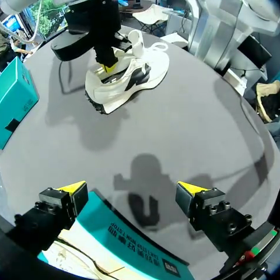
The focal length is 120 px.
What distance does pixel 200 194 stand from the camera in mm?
76

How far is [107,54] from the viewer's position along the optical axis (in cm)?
19.1

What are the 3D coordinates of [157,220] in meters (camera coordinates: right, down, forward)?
(0.043, 0.192, 0.249)

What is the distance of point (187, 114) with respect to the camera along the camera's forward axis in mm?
328

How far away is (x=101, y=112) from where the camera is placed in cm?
32.1

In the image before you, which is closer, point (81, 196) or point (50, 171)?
point (81, 196)

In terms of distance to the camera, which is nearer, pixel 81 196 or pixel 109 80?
pixel 81 196

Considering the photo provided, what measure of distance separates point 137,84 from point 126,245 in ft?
1.205

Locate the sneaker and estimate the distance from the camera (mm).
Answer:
[127, 79], 263 mm

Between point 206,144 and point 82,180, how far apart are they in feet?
1.106

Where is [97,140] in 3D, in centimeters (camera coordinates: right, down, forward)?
(-10.8, 0.1, 30.3)

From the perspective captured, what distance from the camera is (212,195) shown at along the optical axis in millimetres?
70

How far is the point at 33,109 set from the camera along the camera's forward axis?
0.329 meters

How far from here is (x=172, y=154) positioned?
0.971 ft

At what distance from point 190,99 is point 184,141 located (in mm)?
137

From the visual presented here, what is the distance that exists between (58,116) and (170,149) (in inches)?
13.58

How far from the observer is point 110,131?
1.016 ft

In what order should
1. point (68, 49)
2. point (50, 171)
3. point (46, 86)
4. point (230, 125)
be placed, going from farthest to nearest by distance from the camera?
1. point (46, 86)
2. point (230, 125)
3. point (50, 171)
4. point (68, 49)
